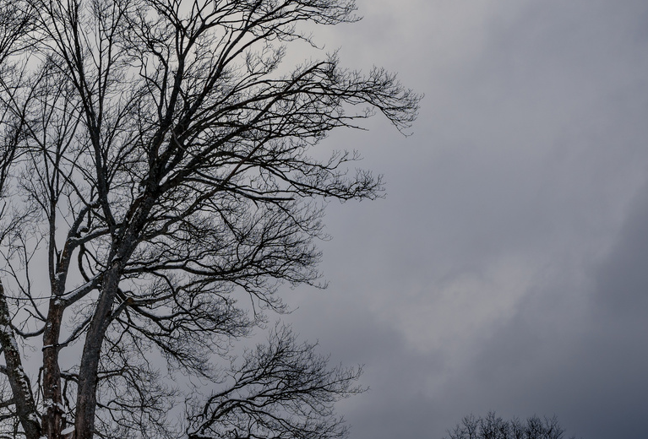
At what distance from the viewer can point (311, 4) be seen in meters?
16.6

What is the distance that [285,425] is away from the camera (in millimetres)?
16325

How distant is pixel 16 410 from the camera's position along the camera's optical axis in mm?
15214

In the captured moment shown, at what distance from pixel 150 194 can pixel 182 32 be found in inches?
104

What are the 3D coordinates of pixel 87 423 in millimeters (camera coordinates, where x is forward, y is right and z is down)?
(14907, -3649, 3145)

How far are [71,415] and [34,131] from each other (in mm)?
4832

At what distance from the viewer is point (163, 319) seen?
56.8 ft

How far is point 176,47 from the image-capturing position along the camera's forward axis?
1615 centimetres

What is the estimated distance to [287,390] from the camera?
16754 mm

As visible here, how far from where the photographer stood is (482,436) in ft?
141

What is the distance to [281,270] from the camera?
16.9m

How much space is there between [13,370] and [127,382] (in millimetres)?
2304

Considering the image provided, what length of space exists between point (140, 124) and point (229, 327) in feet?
12.6

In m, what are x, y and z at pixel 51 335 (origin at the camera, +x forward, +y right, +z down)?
(15.87, -4.47, 1.89)

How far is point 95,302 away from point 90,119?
320 cm

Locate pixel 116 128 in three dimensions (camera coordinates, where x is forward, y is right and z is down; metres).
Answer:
(16.47, -3.46, -1.51)

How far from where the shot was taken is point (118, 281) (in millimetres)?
15824
